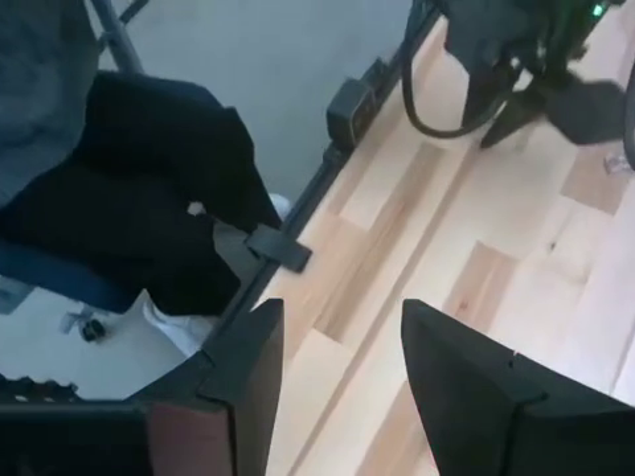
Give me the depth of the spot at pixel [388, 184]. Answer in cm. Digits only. 41.4
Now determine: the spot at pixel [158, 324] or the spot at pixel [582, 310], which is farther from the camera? spot at pixel [158, 324]
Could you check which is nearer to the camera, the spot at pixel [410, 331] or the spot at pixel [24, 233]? spot at pixel [410, 331]
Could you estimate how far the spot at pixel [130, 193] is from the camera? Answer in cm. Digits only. 69.0
